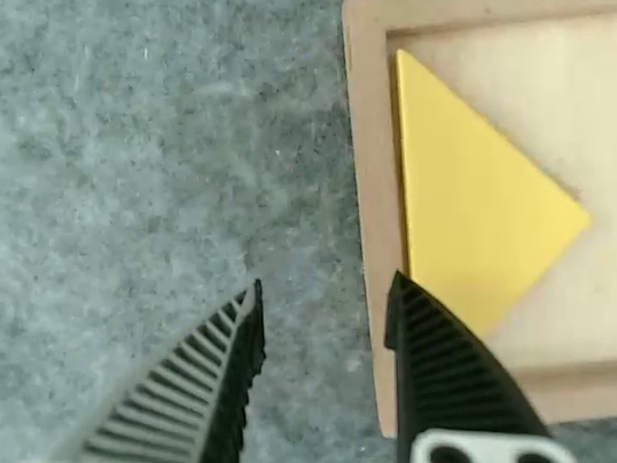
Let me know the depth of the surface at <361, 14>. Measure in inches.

5.2

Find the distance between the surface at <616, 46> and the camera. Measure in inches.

5.5

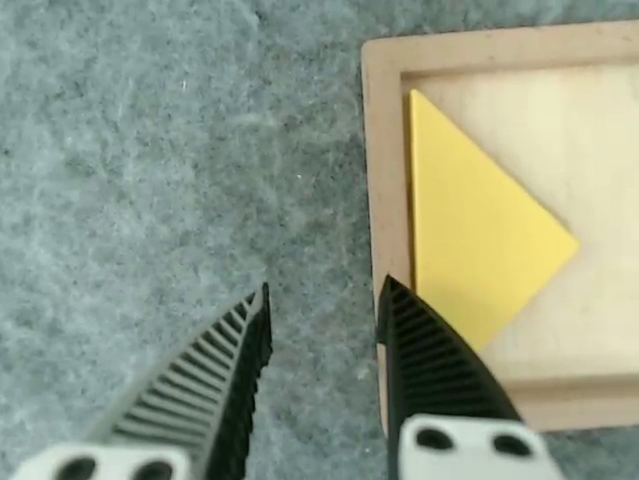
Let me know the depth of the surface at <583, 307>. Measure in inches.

5.8

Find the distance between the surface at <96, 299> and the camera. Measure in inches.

5.7

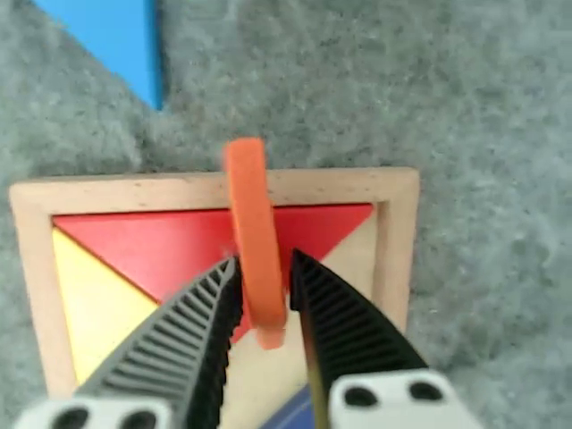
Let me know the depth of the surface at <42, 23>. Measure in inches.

4.5

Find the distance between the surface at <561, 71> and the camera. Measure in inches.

5.2

